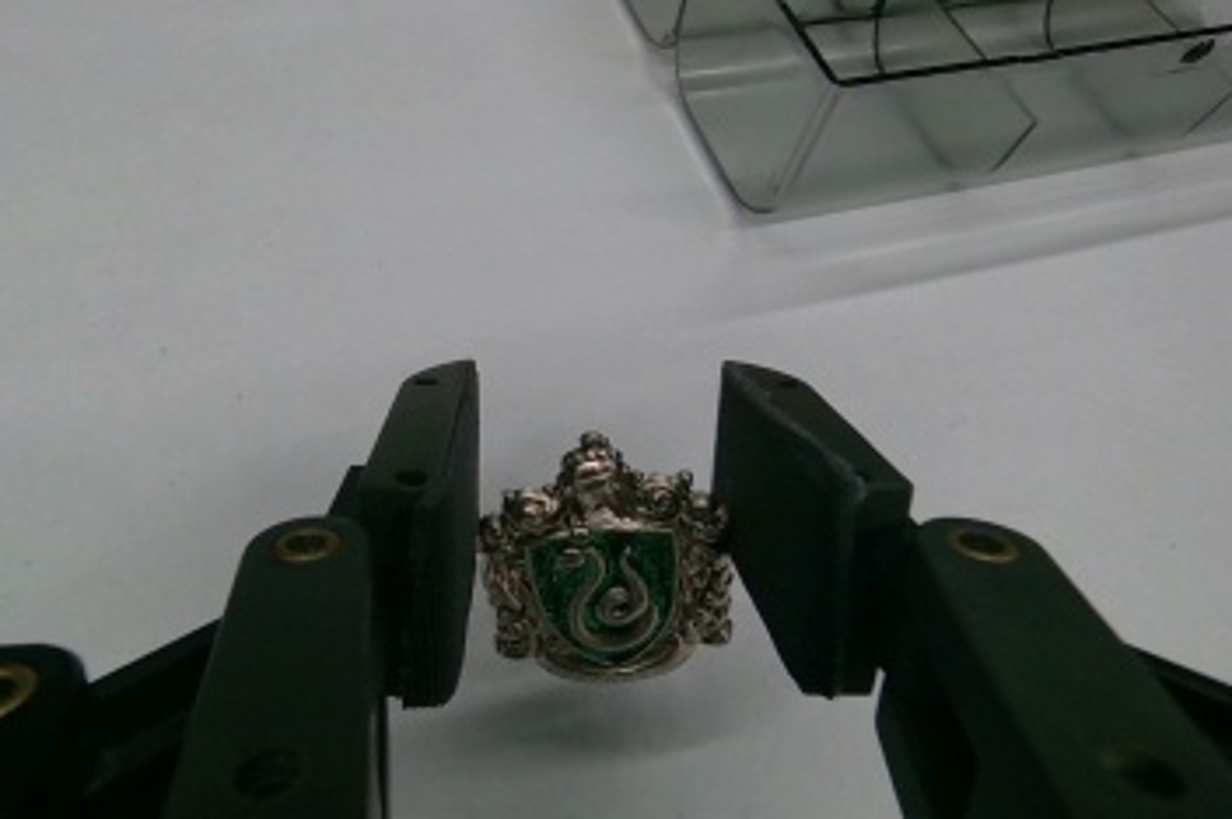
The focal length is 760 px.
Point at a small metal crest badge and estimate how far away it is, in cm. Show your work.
Position in the image: (603, 568)
Endpoints: (489, 564), (716, 548)
Size in pixels = sqrt((716 - 489)^2 + (564 - 548)^2) = 228 px
True size: about 3.0 cm
Depth = focal length * true size / size in pixels = 760 * 3.0 / 228 = 10.0 cm
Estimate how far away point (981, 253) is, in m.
0.185
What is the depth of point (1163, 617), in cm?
14.6
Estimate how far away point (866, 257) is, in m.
0.181
